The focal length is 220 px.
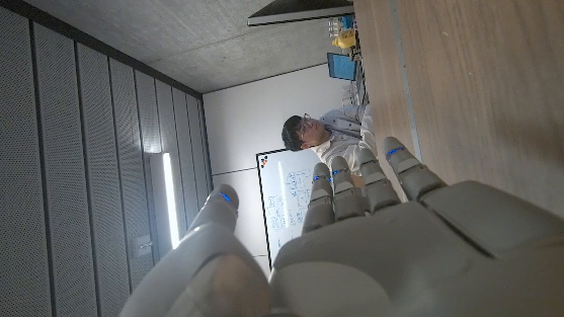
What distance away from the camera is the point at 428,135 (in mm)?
217

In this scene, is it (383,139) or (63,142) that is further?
(63,142)

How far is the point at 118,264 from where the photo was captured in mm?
1420

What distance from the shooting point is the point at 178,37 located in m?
1.631

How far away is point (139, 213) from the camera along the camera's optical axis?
1.612m

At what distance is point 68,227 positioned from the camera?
1.208 metres

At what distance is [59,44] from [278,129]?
164.6 cm

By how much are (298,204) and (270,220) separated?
0.948 feet

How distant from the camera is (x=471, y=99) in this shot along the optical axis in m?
0.143

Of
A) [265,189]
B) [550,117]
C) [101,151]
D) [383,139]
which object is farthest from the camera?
[265,189]

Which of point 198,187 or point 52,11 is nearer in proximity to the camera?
point 52,11

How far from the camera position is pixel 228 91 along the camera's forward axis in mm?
2520

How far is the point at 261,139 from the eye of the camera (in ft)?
7.986

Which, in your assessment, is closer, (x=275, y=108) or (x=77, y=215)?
(x=77, y=215)

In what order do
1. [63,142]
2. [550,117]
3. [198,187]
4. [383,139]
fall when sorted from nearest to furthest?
[550,117]
[383,139]
[63,142]
[198,187]

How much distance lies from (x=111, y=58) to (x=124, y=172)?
72.6 centimetres

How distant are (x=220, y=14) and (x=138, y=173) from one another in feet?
3.772

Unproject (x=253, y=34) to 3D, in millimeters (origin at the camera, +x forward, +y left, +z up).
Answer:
(1718, 209, 856)

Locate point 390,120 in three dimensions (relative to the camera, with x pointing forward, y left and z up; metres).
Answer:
(0.350, -0.174, 0.057)

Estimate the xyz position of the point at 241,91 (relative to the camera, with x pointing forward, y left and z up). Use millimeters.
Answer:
(2495, 436, 672)

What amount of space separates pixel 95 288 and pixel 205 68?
1641mm

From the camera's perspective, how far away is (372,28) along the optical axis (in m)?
0.383

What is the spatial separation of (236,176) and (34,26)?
1.652m
